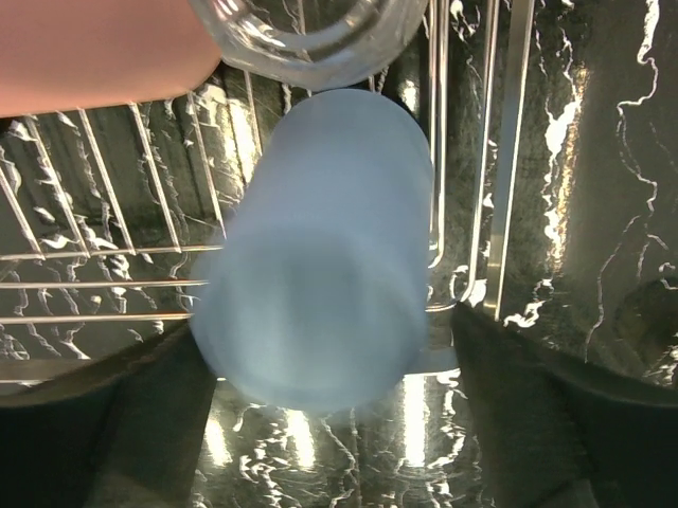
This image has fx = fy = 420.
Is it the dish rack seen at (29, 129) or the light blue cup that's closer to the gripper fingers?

light blue cup

